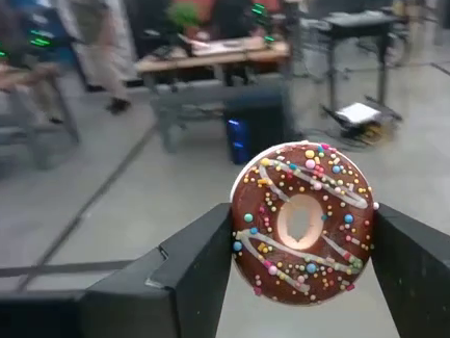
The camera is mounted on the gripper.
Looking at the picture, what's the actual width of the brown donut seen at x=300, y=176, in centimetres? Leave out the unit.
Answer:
4.0
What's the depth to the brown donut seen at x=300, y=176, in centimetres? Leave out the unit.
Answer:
9.9
